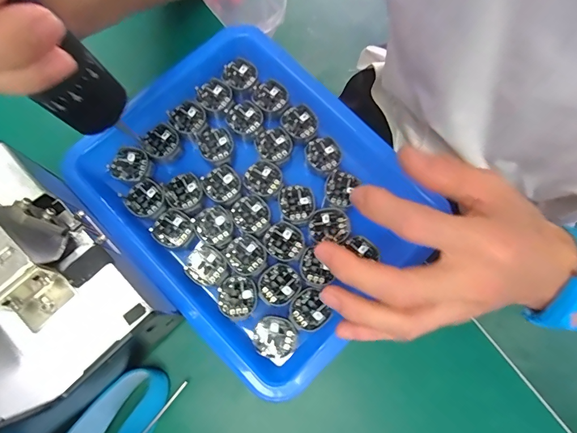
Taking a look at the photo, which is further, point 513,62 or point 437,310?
point 513,62

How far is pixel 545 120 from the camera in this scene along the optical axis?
0.893 ft

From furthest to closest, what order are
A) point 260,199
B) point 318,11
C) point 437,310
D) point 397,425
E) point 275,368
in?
point 318,11, point 397,425, point 260,199, point 275,368, point 437,310

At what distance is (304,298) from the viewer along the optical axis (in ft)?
0.81

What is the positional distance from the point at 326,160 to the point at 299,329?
11.7 centimetres

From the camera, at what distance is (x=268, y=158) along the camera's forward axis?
269 millimetres

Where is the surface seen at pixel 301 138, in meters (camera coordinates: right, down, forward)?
(0.009, -0.057, 0.273)

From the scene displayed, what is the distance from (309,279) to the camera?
9.82 inches

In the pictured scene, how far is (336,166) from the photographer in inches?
10.55

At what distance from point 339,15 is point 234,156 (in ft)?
4.18

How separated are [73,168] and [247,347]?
0.16 meters

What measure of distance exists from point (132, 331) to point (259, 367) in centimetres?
8.7

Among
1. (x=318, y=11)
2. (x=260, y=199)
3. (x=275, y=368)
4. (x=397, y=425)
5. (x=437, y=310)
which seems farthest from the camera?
(x=318, y=11)

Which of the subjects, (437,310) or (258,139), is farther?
(258,139)

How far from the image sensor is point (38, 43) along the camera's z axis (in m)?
0.14

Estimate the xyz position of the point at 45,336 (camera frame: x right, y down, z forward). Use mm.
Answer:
(-110, 55, 171)

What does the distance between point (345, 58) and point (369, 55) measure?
36.41 inches

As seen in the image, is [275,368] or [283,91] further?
[283,91]

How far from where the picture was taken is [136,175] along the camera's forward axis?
262mm

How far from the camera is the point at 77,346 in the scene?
17.2 centimetres

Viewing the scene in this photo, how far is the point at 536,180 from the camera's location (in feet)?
1.09

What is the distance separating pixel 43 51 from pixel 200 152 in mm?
129

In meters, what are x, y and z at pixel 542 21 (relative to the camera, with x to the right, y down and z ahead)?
(0.159, -0.122, 0.237)
